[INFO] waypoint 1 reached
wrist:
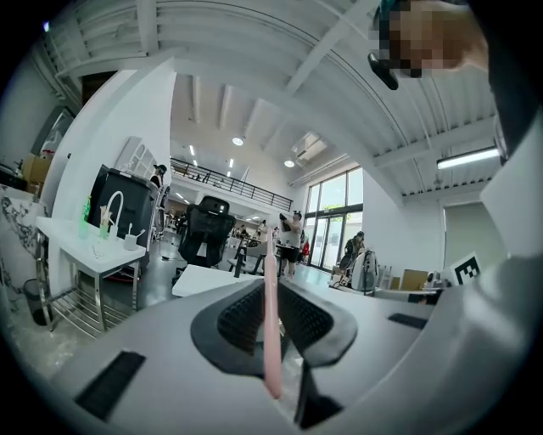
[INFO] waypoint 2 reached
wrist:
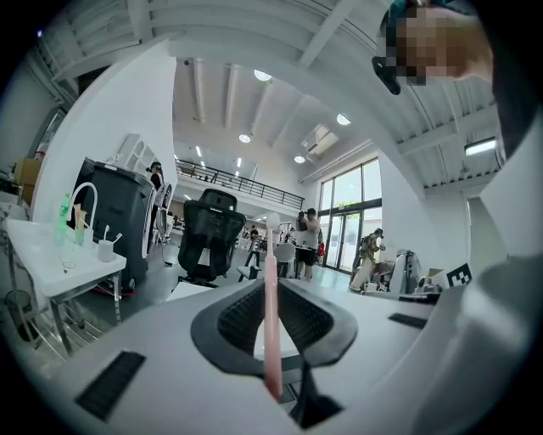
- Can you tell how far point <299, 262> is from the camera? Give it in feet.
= 8.5
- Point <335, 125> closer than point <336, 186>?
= Yep
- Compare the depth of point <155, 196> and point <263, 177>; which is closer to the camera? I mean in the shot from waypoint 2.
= point <155, 196>
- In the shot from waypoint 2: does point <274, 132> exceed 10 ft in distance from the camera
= Yep
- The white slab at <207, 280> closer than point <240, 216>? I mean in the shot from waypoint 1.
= Yep
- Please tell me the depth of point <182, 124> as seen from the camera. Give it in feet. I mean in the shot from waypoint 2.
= 14.9
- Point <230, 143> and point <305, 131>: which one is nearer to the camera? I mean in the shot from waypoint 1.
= point <305, 131>
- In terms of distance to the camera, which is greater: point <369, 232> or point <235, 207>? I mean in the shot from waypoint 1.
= point <235, 207>
